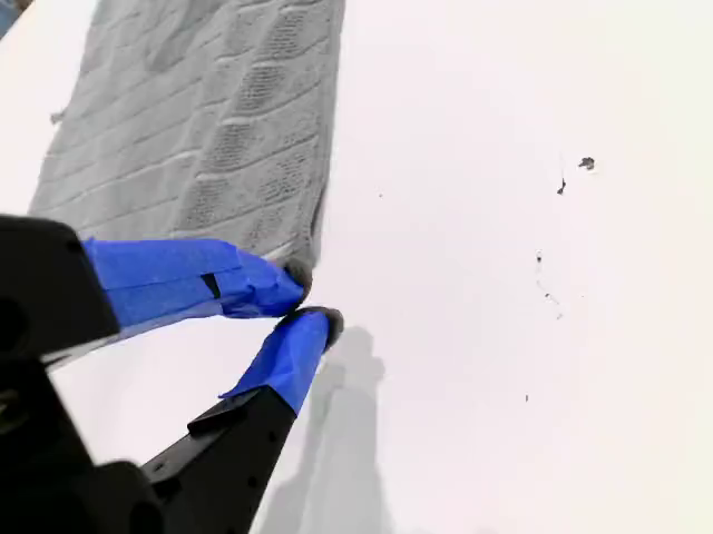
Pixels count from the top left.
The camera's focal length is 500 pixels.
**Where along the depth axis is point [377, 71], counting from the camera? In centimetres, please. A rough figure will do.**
around 21 cm

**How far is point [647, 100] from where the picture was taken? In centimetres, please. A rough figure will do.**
around 13 cm

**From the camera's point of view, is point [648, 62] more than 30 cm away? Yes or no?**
no

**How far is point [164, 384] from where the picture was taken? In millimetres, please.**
around 220 mm

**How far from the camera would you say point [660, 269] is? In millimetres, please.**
around 120 mm

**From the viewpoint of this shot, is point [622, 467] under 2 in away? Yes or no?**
no

